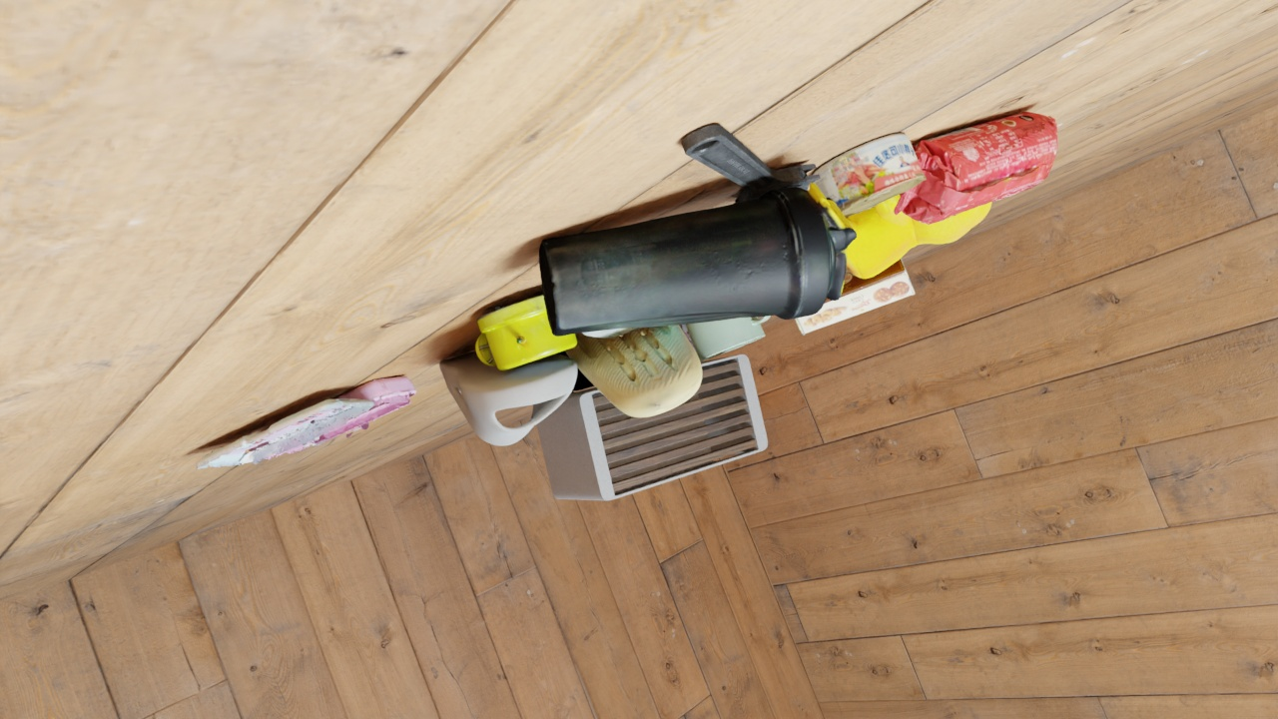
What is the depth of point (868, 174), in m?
0.745
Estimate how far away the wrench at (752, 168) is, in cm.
63.8
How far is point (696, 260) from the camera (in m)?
0.605
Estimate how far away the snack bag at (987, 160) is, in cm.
84.0
